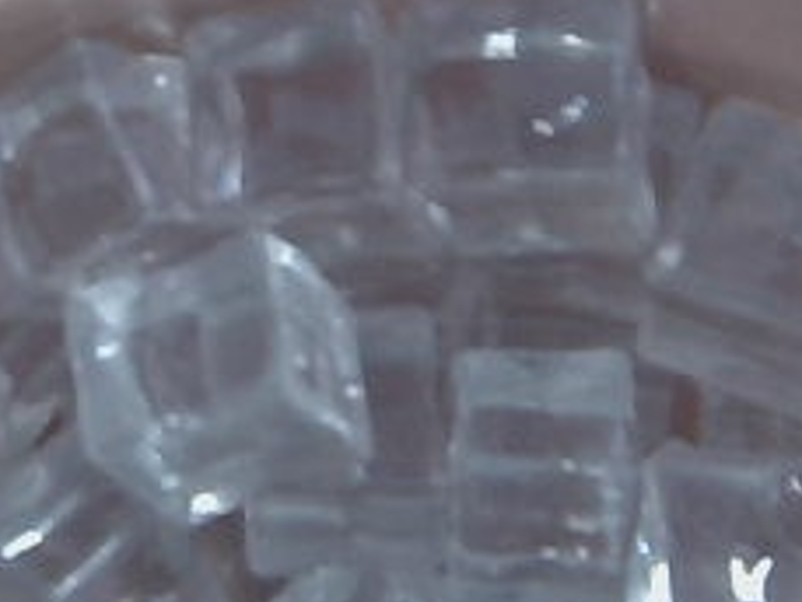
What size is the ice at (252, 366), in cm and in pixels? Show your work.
Real size ~ 2.9 cm
Edge pixels: (79, 410), (351, 342)
Size in the image = sqrt((351 - 79)**2 + (410 - 342)**2) = 280 px
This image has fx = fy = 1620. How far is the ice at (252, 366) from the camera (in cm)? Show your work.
Depth = focal length * real size / size in the image = 1620 * 2.9 / 280 = 16.8 cm
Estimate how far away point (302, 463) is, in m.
0.171
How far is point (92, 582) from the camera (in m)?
0.176
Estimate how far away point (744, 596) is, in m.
0.172
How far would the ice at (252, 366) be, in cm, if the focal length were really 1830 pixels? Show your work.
Depth = focal length * real size / size in the image = 1830 * 2.9 / 280 = 19.0 cm
